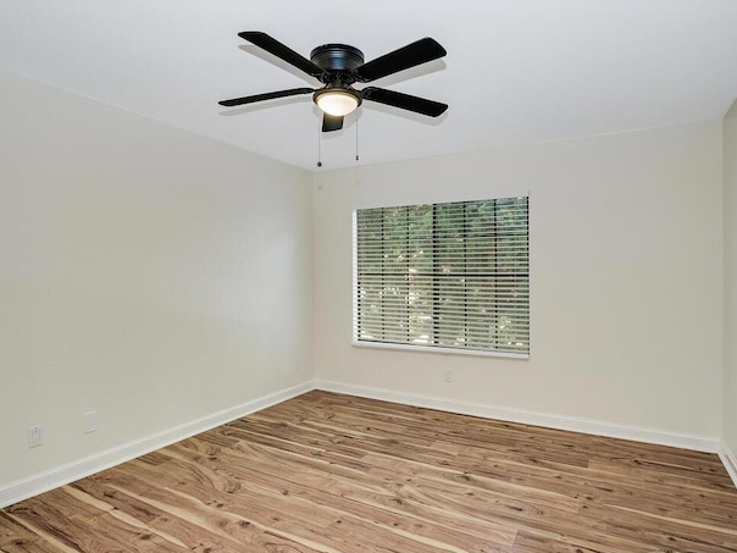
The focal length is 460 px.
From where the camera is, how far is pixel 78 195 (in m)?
2.97

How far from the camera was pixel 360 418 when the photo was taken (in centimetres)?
419

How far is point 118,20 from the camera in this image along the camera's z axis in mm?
2073

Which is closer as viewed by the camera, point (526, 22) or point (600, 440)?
point (526, 22)

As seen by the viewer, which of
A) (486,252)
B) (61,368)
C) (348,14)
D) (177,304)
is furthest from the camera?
(486,252)

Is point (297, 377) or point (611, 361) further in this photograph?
point (297, 377)

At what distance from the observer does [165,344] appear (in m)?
3.53

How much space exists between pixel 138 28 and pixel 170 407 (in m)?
2.65

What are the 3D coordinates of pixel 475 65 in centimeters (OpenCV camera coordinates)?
(58, -115, 251)

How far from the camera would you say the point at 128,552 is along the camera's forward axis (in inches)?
86.5

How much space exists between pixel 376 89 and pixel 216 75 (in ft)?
3.46

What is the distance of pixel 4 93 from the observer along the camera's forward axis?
8.56ft

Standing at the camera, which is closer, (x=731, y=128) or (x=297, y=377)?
(x=731, y=128)

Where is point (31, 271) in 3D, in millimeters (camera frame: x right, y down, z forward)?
(-2005, -28, 2725)

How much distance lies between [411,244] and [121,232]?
261 cm

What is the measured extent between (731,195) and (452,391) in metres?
2.66

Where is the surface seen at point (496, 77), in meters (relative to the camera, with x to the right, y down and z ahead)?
(0.73, -1.14, 2.66)

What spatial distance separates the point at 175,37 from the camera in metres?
2.21

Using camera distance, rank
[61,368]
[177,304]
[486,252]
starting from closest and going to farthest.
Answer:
1. [61,368]
2. [177,304]
3. [486,252]

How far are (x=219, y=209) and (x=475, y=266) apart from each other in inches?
93.2

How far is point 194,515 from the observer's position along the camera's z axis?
2.53m

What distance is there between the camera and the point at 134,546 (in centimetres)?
225

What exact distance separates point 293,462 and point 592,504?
1.91 m
